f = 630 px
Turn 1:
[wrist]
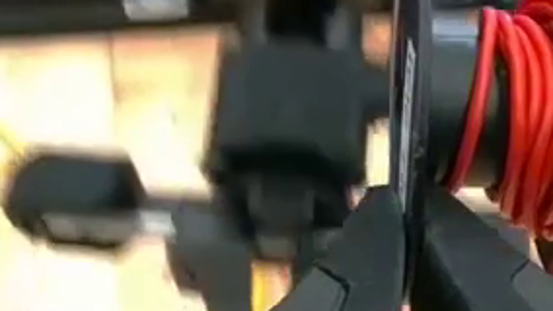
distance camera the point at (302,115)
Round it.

22 centimeters.

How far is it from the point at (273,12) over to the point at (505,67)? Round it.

15 centimeters.

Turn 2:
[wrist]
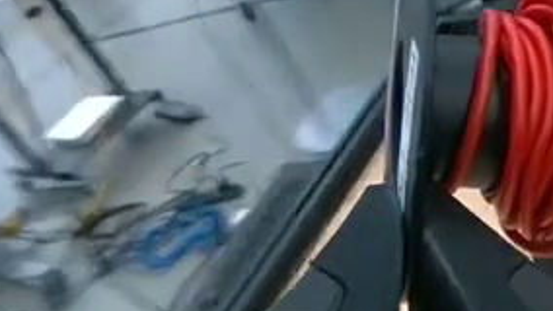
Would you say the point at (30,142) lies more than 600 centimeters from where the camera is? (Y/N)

N.

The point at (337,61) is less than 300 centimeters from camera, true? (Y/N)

Y.

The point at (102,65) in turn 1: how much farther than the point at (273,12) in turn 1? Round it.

27 centimeters.

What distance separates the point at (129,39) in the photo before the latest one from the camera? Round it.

53 centimeters.

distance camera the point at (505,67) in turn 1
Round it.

11 centimeters.

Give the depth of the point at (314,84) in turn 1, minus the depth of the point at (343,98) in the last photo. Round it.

-193 centimeters.

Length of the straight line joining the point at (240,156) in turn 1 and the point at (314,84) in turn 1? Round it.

4 centimeters.

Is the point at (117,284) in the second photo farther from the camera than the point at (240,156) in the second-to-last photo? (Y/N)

Y.

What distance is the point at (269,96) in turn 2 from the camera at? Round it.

250 centimeters.

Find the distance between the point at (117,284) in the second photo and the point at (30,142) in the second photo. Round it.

116 centimeters.

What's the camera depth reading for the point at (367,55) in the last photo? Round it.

234 centimeters.

